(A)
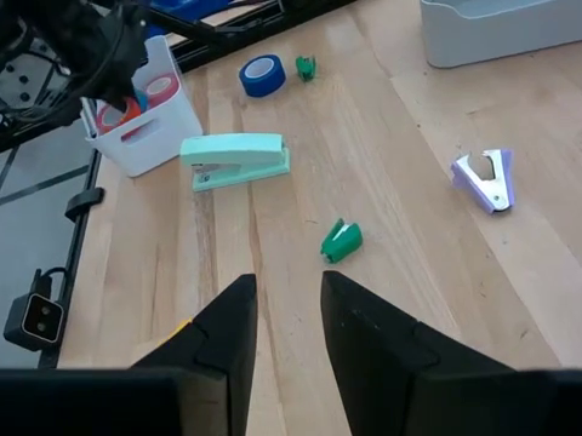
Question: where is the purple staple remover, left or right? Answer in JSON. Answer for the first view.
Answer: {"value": "right"}

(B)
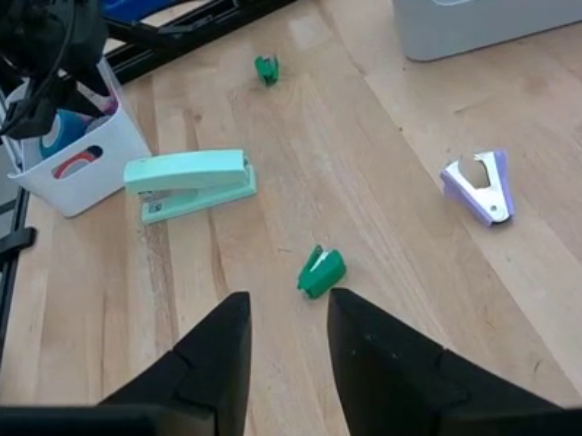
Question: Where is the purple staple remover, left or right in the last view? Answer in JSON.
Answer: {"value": "right"}

